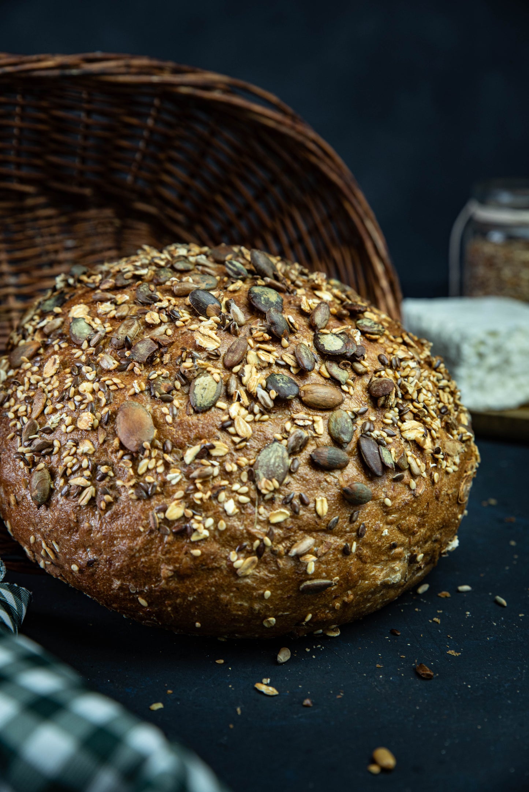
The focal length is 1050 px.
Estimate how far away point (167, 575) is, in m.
0.290
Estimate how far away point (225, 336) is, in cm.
31.1
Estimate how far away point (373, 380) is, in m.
0.315
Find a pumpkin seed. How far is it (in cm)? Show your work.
Pixel: (134, 425)
Endpoints: (129, 401), (140, 450)
Size in pixels = sqrt((140 - 129)**2 + (450 - 401)**2) = 50 px
Physical size ~ 1.4 cm
Distance from the camera = focal length * physical size / size in pixels = 1050 * 1.4 / 50 = 29.4 cm
